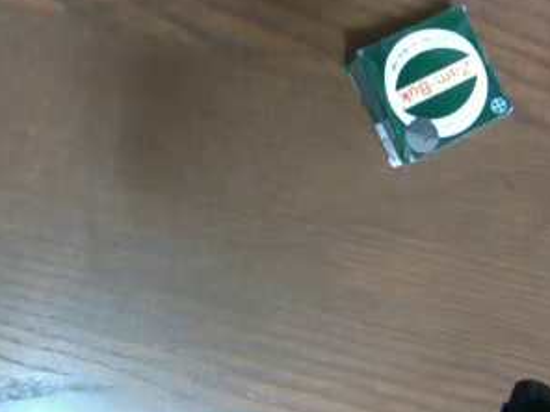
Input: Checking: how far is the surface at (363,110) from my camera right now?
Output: Approximately 33.3 centimetres.
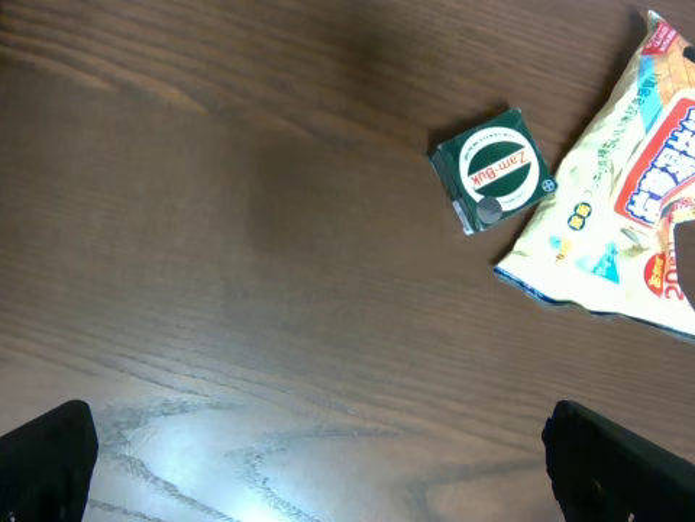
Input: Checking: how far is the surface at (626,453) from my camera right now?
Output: Approximately 7.4 centimetres.
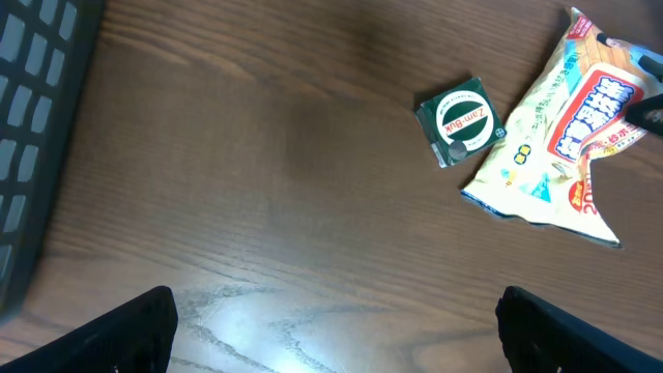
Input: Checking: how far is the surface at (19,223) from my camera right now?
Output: Approximately 24.8 centimetres.
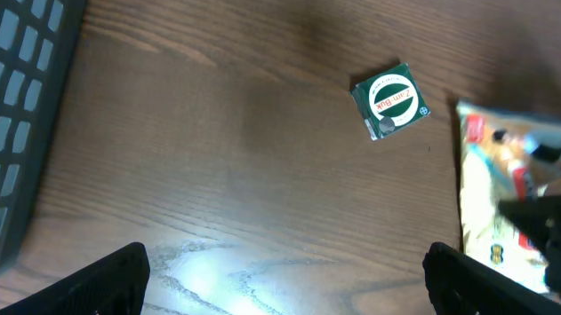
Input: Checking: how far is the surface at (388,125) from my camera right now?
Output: Approximately 30.2 centimetres.
